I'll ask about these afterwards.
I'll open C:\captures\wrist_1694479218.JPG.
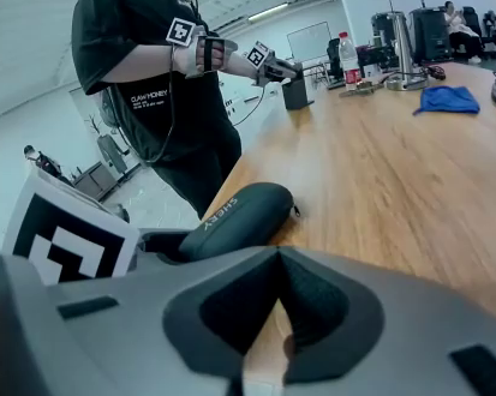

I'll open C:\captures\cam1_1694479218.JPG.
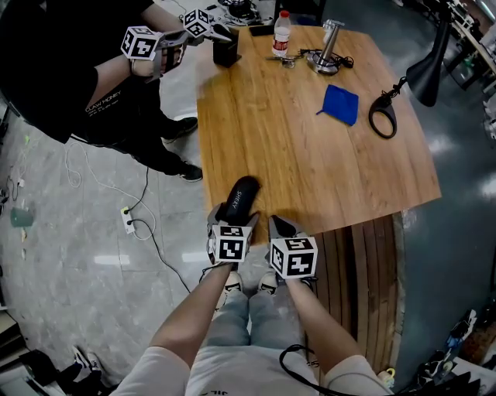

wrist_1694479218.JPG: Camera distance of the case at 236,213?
7.7 inches.

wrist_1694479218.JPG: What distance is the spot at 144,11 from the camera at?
12.8 inches.

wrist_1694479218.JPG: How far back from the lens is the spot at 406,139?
9.2 inches.

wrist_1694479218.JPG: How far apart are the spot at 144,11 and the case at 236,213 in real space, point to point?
24.6 inches.

